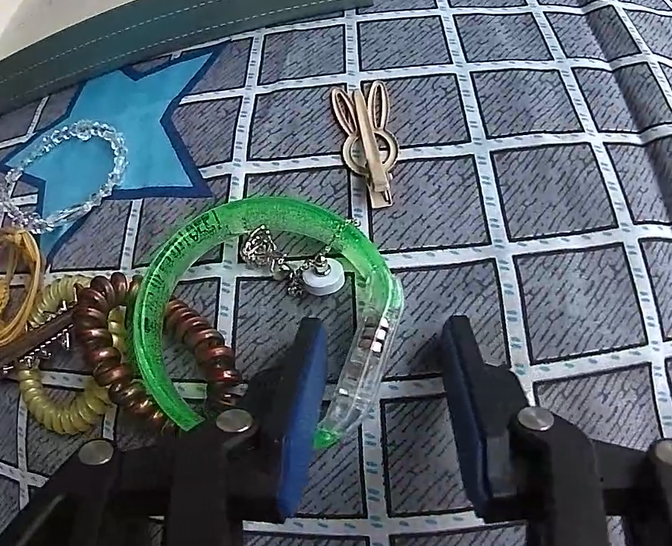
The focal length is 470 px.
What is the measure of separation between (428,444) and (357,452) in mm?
19

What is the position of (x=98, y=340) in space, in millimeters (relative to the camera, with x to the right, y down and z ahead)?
(-69, 21, 123)

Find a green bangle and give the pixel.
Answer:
(258,296)

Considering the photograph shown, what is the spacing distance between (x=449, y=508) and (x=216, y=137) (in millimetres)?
150

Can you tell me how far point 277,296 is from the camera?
5.67 inches

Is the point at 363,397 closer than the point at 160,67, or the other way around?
the point at 363,397

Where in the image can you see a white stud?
(325, 279)

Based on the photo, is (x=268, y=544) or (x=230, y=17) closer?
(x=268, y=544)

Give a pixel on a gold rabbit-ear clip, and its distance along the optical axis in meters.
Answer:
(366, 137), 0.157 meters

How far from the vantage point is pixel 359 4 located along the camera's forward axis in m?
0.19

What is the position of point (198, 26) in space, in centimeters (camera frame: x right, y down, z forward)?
(-6.7, -11.1, 18.8)

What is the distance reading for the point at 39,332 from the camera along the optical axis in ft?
0.45

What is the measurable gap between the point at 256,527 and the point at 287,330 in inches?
2.37

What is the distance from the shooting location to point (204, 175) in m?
0.17

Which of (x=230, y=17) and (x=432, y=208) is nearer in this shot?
(x=432, y=208)

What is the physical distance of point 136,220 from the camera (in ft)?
0.54

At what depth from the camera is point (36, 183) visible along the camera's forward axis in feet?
0.61

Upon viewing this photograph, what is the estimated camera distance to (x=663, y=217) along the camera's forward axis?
130mm

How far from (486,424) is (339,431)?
2.13 inches

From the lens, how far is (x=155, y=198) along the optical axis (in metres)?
0.17
